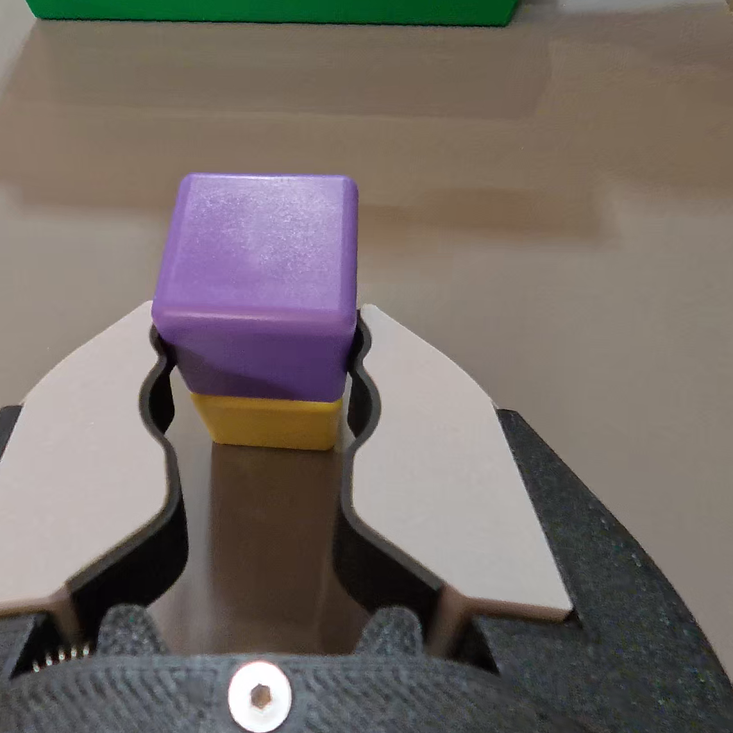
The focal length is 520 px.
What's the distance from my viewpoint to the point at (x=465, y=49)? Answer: 10.8 in
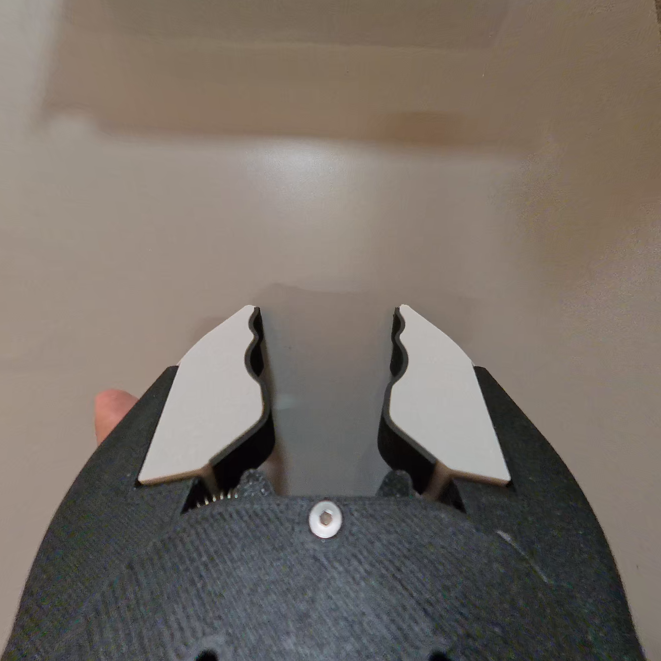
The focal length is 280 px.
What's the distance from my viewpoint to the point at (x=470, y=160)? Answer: 6.3 in
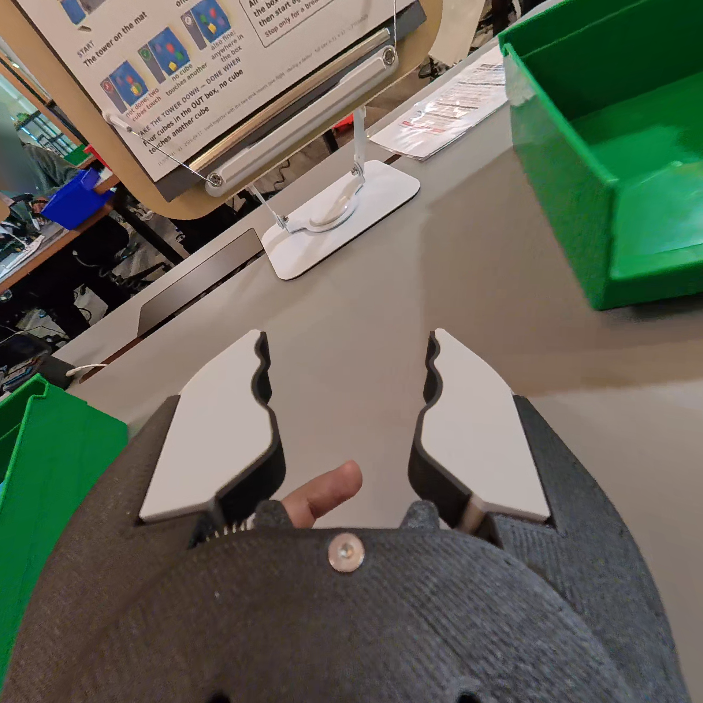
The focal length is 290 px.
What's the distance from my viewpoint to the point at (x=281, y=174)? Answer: 106.1 in
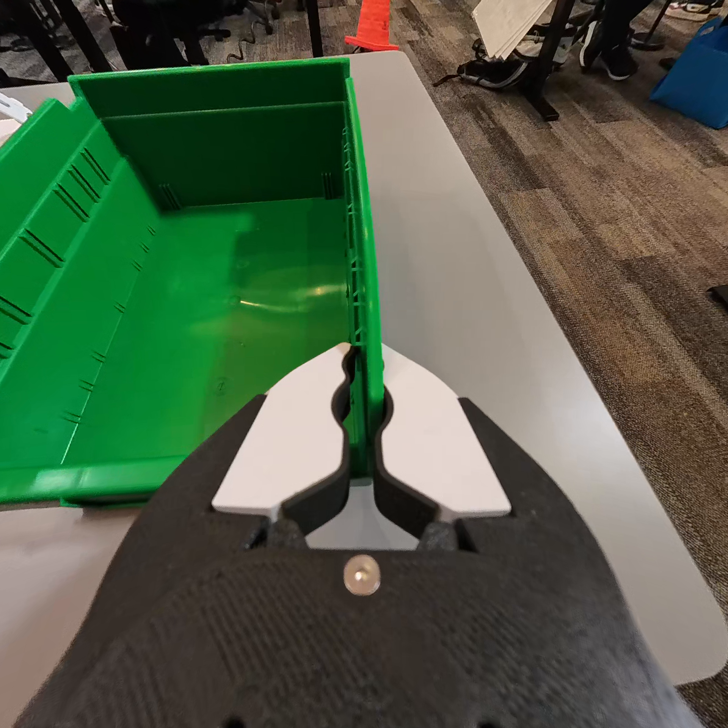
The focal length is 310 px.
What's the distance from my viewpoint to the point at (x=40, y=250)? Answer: 7.5 in
